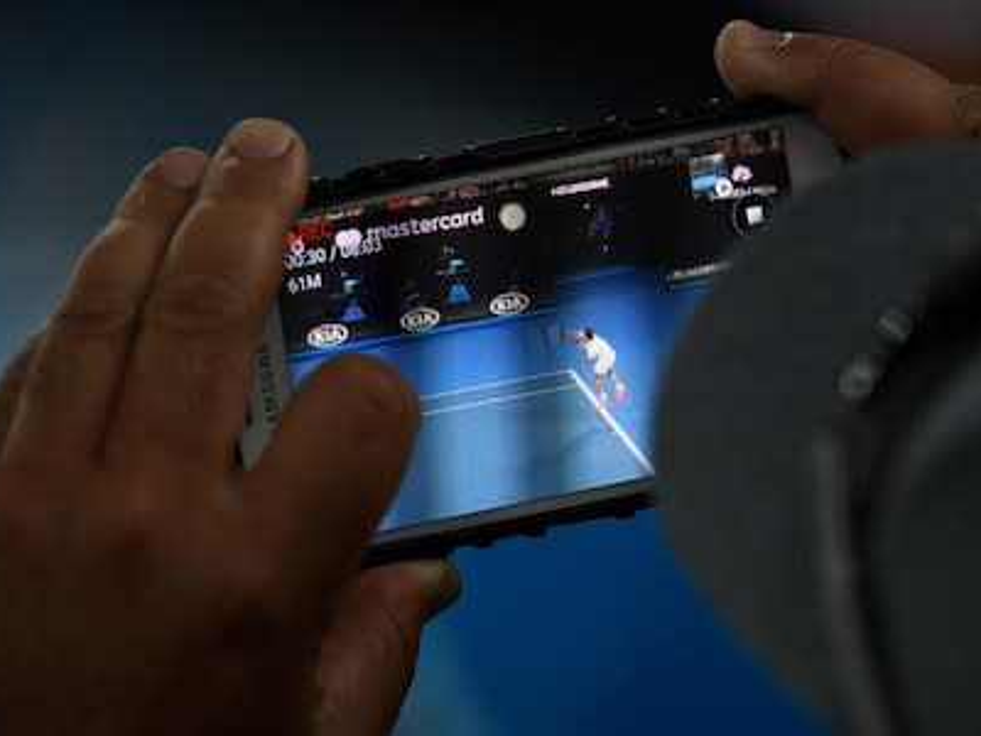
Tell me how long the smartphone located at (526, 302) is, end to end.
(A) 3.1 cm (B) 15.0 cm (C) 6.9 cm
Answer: (B)
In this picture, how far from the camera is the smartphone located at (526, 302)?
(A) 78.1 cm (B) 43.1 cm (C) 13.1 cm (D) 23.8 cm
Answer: (B)
